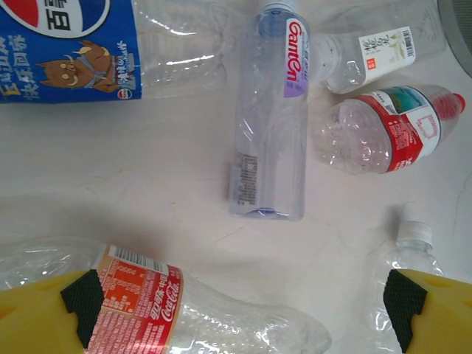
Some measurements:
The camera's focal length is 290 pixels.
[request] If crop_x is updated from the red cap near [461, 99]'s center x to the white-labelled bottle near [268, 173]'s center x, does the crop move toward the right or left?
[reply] Left
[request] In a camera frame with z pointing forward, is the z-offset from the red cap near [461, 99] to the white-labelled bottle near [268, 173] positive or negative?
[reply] Negative
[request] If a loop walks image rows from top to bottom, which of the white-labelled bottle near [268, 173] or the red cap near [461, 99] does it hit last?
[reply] The white-labelled bottle
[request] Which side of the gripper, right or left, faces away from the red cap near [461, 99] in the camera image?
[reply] Left
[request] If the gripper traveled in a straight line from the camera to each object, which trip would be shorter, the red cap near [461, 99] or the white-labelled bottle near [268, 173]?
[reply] The white-labelled bottle
